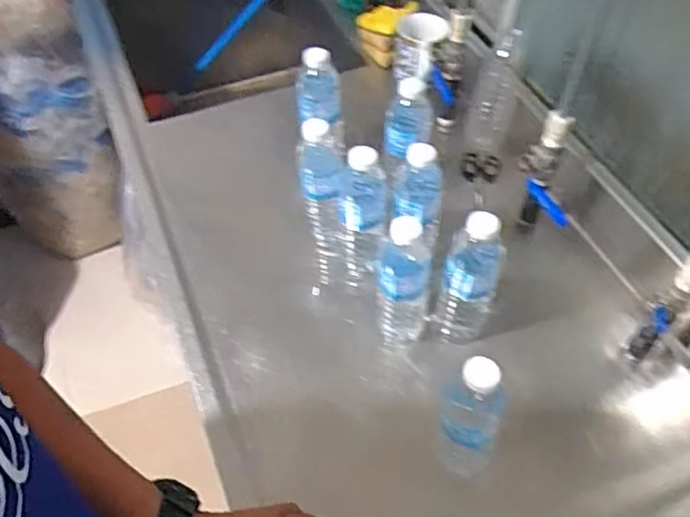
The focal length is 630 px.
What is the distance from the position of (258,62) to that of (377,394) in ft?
3.756

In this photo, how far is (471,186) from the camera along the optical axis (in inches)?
38.40

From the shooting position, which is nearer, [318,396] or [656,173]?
[318,396]

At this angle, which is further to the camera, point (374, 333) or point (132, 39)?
point (132, 39)

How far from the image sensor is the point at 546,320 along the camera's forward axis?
2.789 feet

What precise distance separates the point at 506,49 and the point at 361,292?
401mm

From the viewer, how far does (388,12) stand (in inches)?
43.36

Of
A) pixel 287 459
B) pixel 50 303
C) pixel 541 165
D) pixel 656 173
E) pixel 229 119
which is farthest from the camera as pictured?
pixel 50 303

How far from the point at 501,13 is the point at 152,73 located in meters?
0.868

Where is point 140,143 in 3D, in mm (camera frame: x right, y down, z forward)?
(-350, -197, 1083)

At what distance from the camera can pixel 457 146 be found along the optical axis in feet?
3.389

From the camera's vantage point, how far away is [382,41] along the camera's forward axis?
1119 millimetres

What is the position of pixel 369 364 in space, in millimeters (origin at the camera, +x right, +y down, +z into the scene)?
(30, 135, 799)

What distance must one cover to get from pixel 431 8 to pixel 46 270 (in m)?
1.406

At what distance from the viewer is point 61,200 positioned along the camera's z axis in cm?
167.4

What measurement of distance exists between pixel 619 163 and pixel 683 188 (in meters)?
0.101

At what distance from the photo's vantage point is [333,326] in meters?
0.831

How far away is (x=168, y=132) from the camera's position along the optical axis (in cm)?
106.5

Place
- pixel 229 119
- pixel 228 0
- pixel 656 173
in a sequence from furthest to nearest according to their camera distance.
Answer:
pixel 228 0
pixel 229 119
pixel 656 173

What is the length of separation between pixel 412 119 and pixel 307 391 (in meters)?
0.399

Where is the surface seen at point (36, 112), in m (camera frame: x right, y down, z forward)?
(-0.700, -0.330, 1.431)

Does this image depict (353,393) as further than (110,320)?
No

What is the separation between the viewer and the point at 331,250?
2.934 feet
